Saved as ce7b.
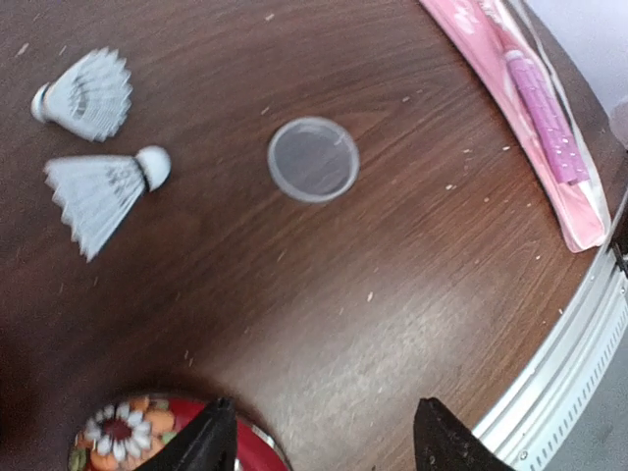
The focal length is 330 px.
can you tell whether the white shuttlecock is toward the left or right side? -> Left.
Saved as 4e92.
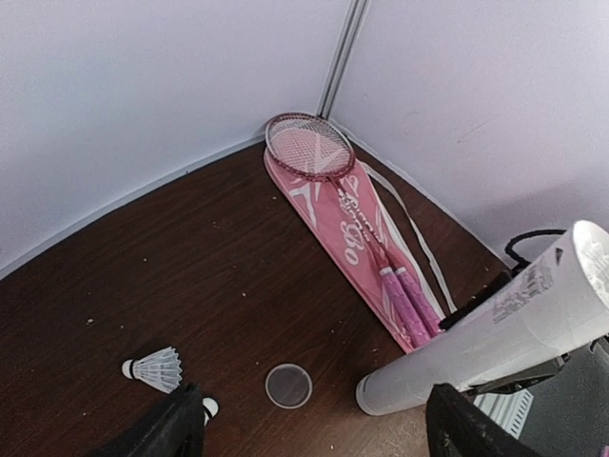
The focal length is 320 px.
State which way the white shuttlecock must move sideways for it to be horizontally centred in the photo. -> Right.
